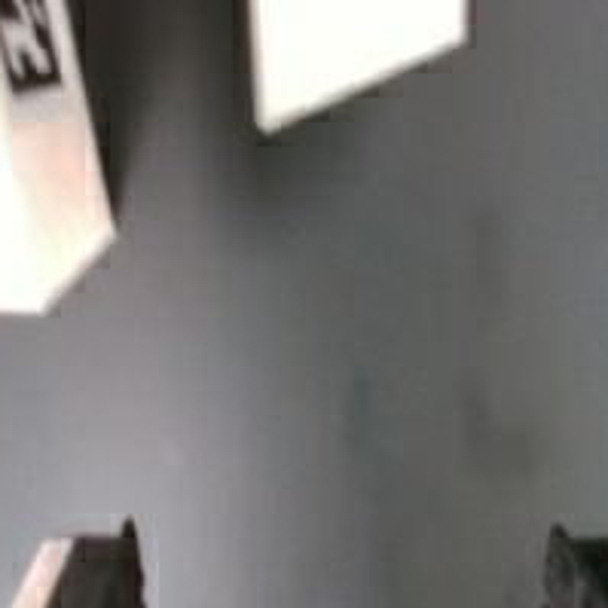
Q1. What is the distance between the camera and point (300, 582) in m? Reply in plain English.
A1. The z-distance from the camera to point (300, 582) is 0.144 m.

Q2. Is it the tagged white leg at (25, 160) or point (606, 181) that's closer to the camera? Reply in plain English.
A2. Of the tagged white leg at (25, 160) and point (606, 181), the lower depth value goes to the tagged white leg at (25, 160).

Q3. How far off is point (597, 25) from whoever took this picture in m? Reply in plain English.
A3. Point (597, 25) lies at roughly 0.115 m from the camera.

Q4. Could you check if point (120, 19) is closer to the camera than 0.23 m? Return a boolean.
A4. true

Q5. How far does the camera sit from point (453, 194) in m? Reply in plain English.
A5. From the lens, point (453, 194) is about 0.123 m away.

